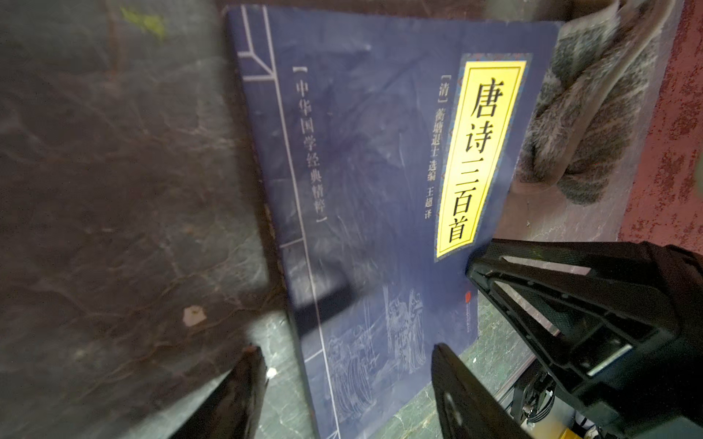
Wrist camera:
[request] hey, in this photo is the grey cloth located at 597,37 on the left or right side of the book?
[A] right
[B] left
[reply] [A] right
[request] Considering only the image's vertical axis, to reach the grey cloth located at 597,37, which way does the book need to move?
[A] down
[B] up
[reply] [B] up
[request] From where the camera sits, is the book closer or farther than the grey cloth located at 597,37?
[A] farther
[B] closer
[reply] [B] closer
